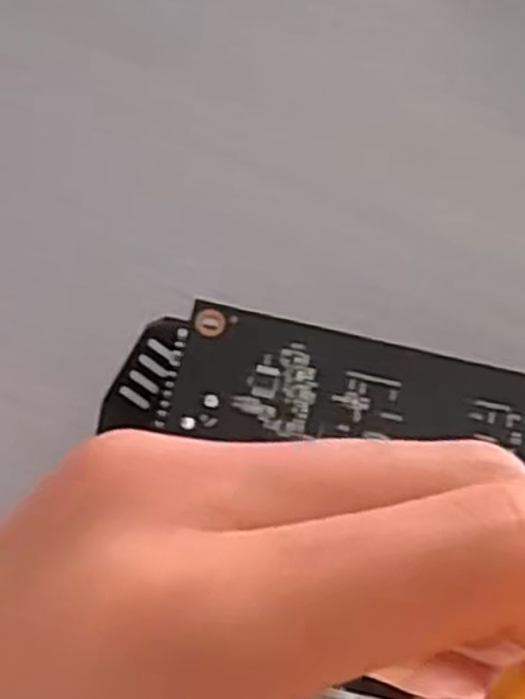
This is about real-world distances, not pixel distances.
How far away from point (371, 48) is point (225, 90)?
0.154 feet

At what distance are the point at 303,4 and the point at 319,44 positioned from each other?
0.013 m

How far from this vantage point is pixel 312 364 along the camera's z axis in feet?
0.729

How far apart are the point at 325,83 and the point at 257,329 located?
0.383 feet

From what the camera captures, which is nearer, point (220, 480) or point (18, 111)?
point (220, 480)

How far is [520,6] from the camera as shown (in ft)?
1.004

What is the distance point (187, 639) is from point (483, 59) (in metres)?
0.249

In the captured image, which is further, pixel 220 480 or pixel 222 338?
pixel 222 338

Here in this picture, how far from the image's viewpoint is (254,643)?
0.101 m

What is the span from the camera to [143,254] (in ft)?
0.983

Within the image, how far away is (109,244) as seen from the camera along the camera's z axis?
299 millimetres

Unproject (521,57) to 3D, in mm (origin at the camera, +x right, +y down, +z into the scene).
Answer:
(75, -86, 305)

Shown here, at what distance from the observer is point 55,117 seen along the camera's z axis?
29.0 centimetres

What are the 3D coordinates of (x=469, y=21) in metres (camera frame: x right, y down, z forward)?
(0.061, -0.098, 0.309)

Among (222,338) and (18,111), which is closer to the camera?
(222,338)

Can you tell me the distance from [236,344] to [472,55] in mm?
141

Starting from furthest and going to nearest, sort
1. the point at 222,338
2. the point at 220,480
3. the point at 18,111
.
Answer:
the point at 18,111, the point at 222,338, the point at 220,480

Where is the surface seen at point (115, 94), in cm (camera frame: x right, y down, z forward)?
(-4.7, -7.8, 29.6)

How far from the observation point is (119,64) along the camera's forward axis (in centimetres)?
29.7

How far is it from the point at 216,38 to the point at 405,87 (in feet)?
0.200

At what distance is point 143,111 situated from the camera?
11.72 inches

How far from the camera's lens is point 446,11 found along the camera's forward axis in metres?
0.310

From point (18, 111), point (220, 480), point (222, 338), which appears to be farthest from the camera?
point (18, 111)
